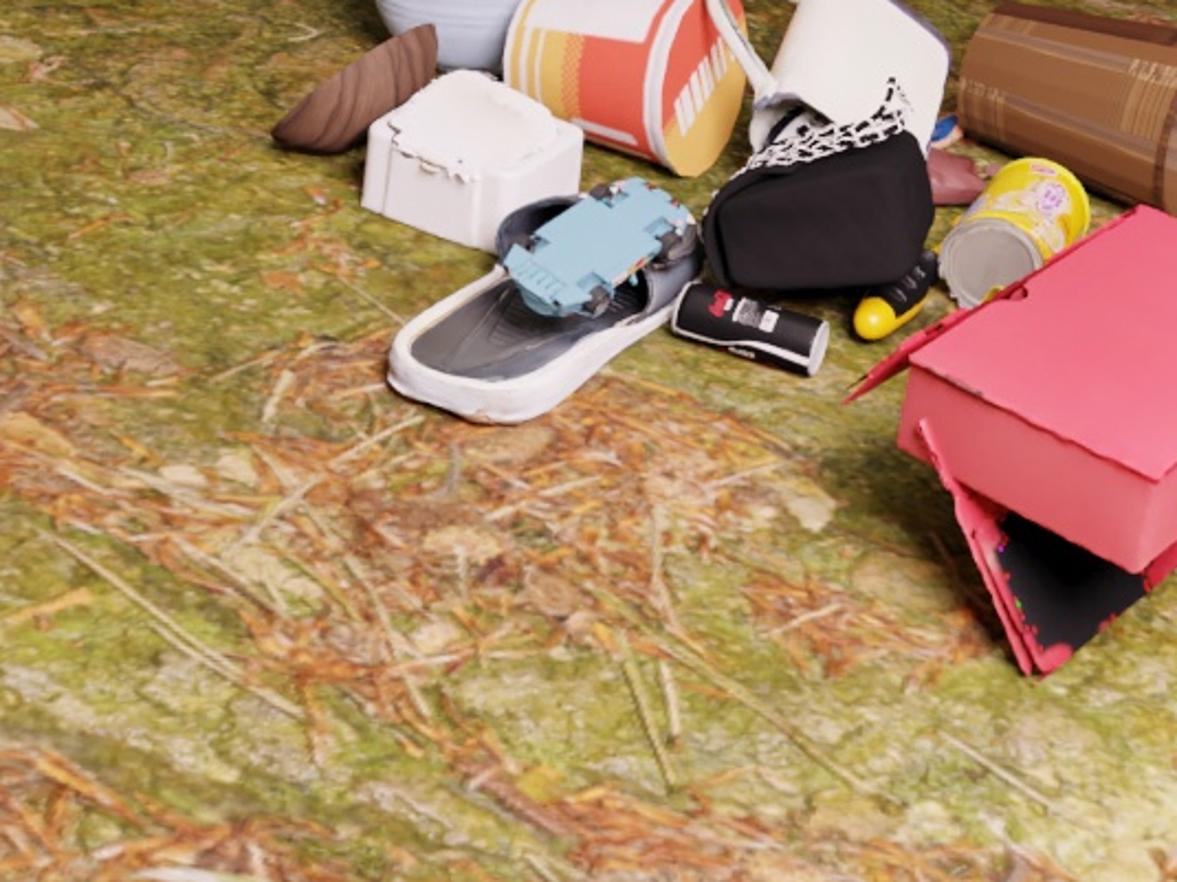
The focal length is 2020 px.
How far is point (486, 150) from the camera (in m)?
1.139
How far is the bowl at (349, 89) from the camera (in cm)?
123.1
